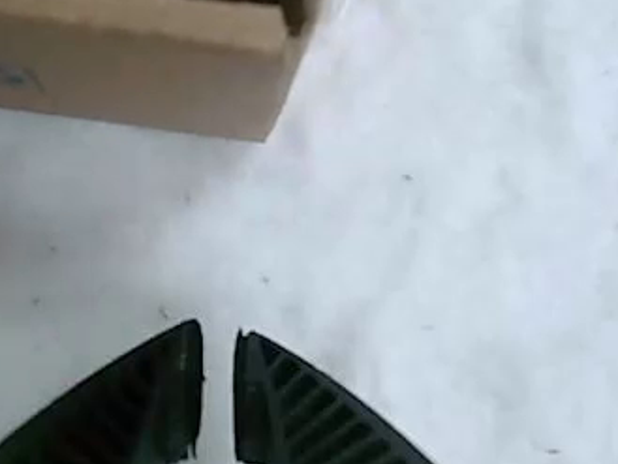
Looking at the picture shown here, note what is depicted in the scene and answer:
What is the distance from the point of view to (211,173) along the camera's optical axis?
165 mm

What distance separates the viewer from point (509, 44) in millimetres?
175

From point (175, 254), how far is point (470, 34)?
73 mm

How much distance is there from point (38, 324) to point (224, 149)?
0.162ft

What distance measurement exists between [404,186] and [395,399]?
4.2 cm

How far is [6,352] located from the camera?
15.8cm

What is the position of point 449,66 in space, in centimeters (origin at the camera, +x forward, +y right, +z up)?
(17.3, 2.8, 3.3)

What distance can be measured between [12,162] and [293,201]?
0.055 meters

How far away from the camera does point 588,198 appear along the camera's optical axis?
173mm

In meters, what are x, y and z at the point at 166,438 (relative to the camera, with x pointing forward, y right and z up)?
(0.120, -0.021, -0.030)

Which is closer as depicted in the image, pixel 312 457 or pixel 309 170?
pixel 312 457

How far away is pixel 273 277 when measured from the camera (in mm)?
164

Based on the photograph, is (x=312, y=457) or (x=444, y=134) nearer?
(x=312, y=457)

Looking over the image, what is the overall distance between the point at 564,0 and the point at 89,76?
0.329 feet

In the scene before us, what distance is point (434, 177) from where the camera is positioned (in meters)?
0.170

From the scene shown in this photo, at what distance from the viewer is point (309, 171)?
0.166m

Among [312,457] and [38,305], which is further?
[38,305]

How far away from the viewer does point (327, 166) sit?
0.546 ft

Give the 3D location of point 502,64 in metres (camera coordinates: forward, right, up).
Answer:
(0.175, 0.039, 0.033)

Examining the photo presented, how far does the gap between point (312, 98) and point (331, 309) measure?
0.136ft

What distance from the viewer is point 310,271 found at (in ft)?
0.538
